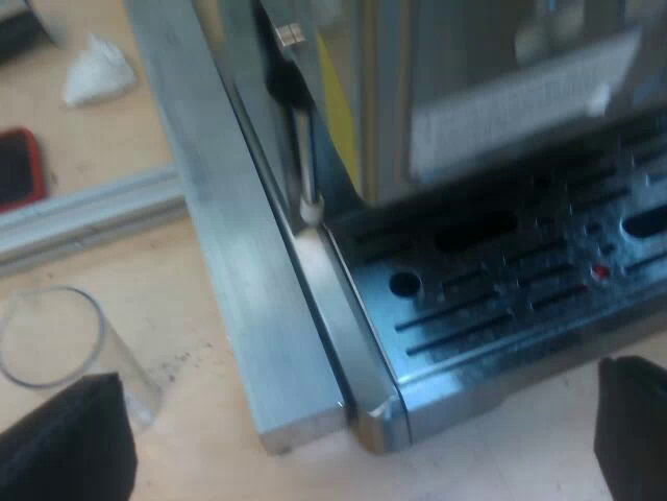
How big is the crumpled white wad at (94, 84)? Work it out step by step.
True size: about 5.6 cm
Edge pixels: (80, 107), (119, 49)
Size in the image = sqrt((119 - 80)^2 + (107 - 49)^2) = 70 px
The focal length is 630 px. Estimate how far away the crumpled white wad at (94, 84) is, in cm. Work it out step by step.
Distance from the camera = focal length * true size / size in the image = 630 * 5.6 / 70 = 50.4 cm
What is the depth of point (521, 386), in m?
0.374
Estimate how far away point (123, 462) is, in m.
0.117
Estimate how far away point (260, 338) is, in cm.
36.7
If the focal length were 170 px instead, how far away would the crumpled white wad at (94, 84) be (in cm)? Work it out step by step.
Distance from the camera = focal length * true size / size in the image = 170 * 5.6 / 70 = 13.6 cm
